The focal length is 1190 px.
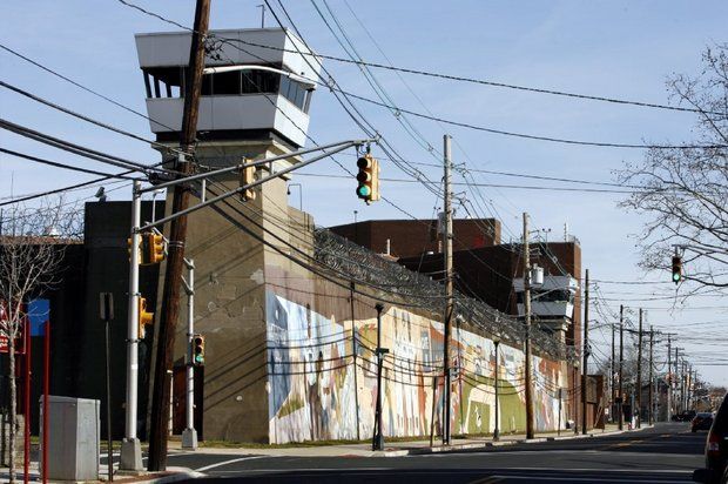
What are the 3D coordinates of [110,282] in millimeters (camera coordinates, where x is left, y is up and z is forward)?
(10024, -1605, 47031)

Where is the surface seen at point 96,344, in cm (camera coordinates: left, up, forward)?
(1056, -406, 4694)

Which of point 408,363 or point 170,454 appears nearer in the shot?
point 170,454

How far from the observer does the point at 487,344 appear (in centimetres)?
7969

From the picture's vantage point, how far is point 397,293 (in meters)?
56.8

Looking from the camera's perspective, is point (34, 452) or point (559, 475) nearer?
point (559, 475)

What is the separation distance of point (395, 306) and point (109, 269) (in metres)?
16.0

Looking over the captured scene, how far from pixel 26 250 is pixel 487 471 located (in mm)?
24561

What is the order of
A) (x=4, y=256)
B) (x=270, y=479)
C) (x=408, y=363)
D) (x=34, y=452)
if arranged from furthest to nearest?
(x=408, y=363) → (x=4, y=256) → (x=34, y=452) → (x=270, y=479)

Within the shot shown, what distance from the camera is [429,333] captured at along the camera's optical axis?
6569cm

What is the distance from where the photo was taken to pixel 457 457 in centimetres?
3453

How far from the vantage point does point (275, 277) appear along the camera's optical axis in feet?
151

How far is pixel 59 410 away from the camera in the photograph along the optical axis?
23594 mm

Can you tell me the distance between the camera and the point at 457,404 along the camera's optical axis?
70125 millimetres

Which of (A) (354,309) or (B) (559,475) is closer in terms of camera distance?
(B) (559,475)

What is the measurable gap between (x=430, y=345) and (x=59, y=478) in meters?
43.5

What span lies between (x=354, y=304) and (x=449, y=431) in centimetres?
748

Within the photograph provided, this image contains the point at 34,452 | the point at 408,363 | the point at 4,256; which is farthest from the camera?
the point at 408,363

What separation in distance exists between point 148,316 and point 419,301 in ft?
120

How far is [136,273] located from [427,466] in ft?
27.8

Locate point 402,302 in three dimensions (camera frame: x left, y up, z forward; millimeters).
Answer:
(-1912, -3031, 59500)

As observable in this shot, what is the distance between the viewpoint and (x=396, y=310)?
58.3 m

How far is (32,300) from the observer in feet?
154
